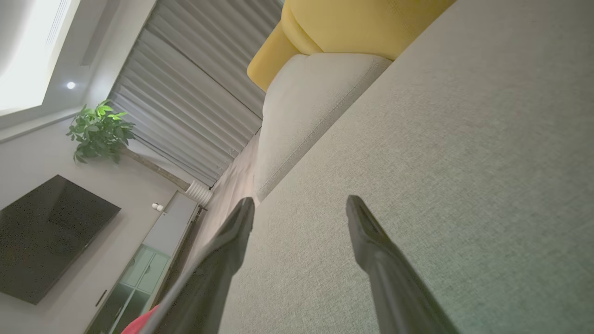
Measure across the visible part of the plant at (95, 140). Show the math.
Real size ~ 76.0 cm
Edge pixels: (81, 162), (115, 112)
Size in the image = sqrt((115 - 81)**2 + (162 - 112)**2) = 60 px
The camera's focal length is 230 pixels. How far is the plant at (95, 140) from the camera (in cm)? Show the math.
Depth = focal length * real size / size in the image = 230 * 76.0 / 60 = 291.3 cm
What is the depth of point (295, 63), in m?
1.821
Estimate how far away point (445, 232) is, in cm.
16.0
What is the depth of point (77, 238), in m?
2.121
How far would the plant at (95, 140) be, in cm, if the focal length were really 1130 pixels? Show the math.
Depth = focal length * real size / size in the image = 1130 * 76.0 / 60 = 1431.3 cm
